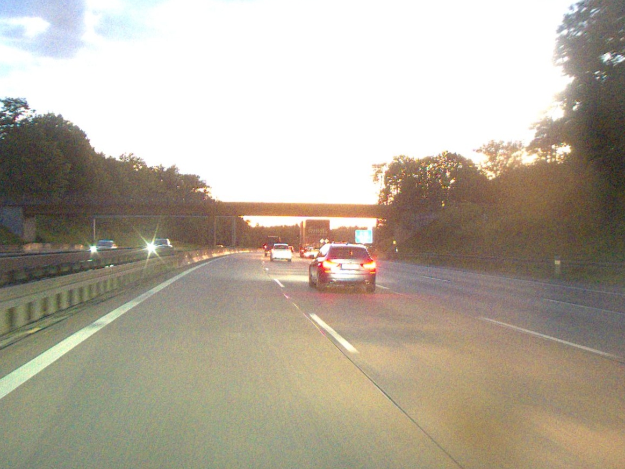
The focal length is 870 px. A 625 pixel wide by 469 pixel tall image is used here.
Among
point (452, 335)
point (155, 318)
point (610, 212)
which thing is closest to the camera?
point (452, 335)

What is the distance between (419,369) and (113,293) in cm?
1486

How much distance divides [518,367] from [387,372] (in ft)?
5.94

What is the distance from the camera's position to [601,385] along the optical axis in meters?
9.70

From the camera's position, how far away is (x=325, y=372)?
393 inches

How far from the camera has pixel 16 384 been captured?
865 centimetres

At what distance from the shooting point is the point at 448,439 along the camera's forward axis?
6746mm

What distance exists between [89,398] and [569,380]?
534 cm

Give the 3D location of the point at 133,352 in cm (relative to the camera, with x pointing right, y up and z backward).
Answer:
(-237, -149, -1134)

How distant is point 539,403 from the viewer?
8.44 m

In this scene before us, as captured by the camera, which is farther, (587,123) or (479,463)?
(587,123)

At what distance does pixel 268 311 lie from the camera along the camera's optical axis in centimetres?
1853

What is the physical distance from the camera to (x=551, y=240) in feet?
197

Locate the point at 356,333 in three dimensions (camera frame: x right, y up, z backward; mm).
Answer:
(714, -1557, -14447)

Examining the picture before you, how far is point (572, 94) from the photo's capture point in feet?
235

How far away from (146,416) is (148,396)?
2.98 feet

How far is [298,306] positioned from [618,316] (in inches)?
274

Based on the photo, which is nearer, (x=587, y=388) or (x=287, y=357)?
(x=587, y=388)

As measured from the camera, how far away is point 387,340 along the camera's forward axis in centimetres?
1358

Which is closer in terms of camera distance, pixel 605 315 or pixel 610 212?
pixel 605 315

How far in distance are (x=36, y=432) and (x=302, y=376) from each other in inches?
146

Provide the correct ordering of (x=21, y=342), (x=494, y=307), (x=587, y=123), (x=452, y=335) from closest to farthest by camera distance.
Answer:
(x=21, y=342) < (x=452, y=335) < (x=494, y=307) < (x=587, y=123)

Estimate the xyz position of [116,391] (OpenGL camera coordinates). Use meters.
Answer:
(-1.92, -1.47, -8.40)
